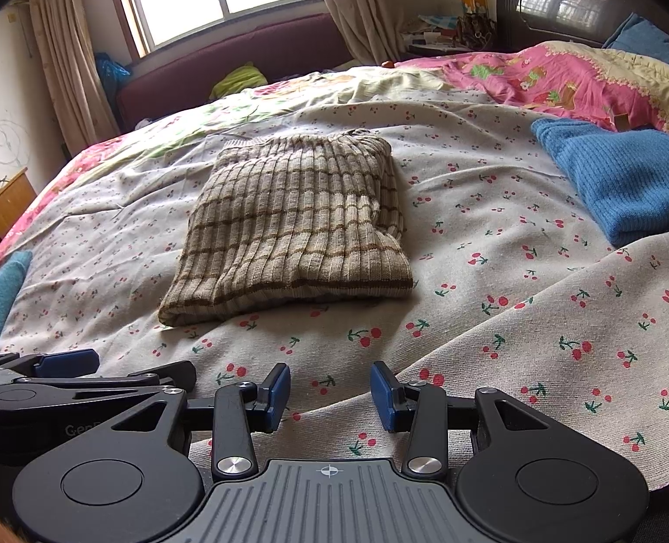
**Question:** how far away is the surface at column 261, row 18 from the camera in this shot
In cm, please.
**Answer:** about 165.9 centimeters

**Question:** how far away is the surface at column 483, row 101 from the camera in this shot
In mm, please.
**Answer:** about 517 millimeters

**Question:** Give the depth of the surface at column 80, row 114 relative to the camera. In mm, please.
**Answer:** about 1579 millimeters

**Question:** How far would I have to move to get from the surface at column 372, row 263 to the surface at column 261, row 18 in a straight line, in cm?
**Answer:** about 231.5 centimeters

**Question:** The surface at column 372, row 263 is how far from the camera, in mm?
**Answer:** about 194 millimeters

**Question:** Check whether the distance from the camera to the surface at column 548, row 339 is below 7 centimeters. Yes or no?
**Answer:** no

